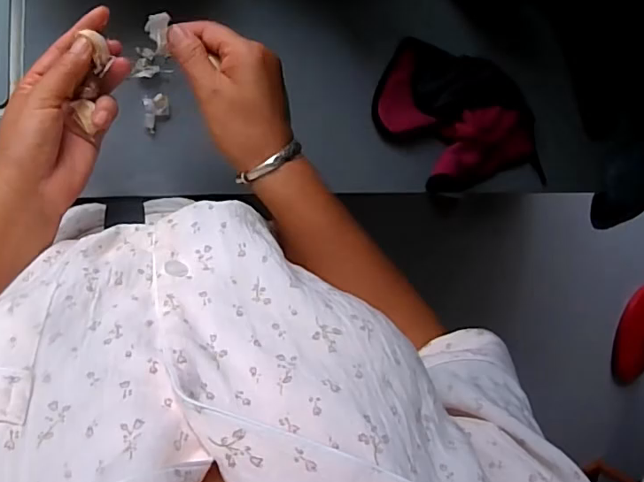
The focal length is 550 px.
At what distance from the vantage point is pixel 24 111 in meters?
0.310

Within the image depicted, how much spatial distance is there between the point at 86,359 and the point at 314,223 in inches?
7.73

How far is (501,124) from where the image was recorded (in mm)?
641

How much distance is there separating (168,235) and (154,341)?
9.4 cm

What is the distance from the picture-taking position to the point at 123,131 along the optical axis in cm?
48.9

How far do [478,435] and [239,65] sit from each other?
0.278 m

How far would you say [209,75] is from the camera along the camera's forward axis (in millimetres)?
361

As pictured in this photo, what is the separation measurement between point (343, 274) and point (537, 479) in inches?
7.57

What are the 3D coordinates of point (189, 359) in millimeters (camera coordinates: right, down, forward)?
(-55, 51, 224)

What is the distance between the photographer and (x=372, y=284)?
378 millimetres

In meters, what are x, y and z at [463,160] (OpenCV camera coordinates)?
(0.170, -0.090, 0.628)

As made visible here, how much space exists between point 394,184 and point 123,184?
294 mm

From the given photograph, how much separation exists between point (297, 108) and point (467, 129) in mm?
204

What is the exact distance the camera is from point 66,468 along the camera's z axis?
169 millimetres

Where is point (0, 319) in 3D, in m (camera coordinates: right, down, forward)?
(-0.145, 0.039, 0.218)

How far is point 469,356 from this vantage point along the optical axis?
0.350 meters

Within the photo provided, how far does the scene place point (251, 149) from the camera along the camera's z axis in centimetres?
36.7

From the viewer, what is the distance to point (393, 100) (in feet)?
1.933
